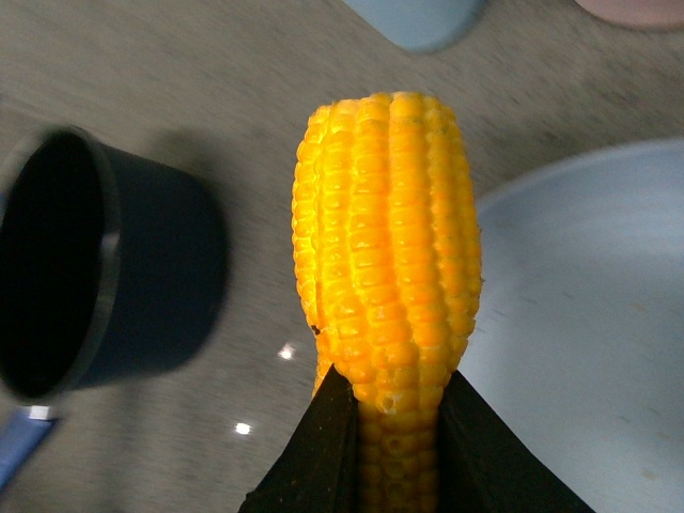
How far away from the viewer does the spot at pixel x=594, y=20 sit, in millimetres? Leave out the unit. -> 180
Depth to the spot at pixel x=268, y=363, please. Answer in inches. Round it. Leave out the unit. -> 10
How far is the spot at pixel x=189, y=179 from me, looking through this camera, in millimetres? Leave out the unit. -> 303
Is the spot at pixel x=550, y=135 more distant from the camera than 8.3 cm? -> Yes.
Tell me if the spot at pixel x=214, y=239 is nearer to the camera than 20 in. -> Yes.
